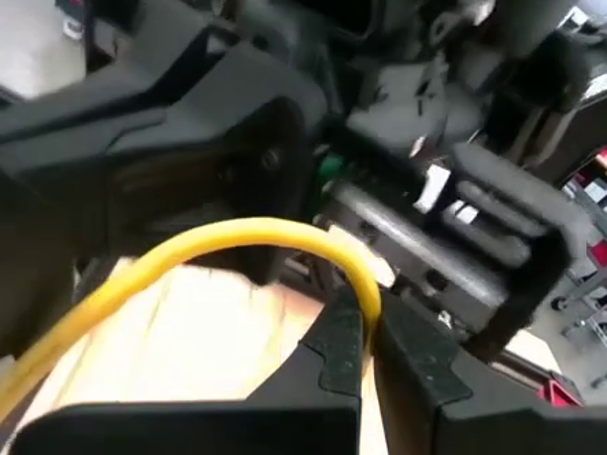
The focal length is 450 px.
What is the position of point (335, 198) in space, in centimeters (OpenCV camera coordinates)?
(0.8, -0.7, 11.3)

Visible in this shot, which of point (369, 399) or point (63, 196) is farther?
point (369, 399)

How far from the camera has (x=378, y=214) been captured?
0.108 meters

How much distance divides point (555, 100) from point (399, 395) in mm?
172

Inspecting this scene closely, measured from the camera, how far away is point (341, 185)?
0.114 metres

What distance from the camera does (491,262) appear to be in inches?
3.90

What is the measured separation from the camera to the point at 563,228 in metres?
0.081

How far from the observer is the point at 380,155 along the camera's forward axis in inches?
4.31

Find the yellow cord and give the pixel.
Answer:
(367,298)

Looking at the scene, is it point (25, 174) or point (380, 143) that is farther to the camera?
point (380, 143)

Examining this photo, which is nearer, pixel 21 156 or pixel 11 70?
pixel 21 156

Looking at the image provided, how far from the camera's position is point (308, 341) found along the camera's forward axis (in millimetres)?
76

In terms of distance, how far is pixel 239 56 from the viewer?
105 mm

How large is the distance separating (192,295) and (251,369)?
9.7cm

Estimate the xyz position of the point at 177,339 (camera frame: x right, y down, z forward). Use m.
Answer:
(-0.115, 0.103, 0.412)

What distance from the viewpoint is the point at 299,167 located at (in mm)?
102

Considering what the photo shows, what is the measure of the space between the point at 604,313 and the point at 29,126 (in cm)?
369.8

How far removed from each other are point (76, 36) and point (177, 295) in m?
2.240
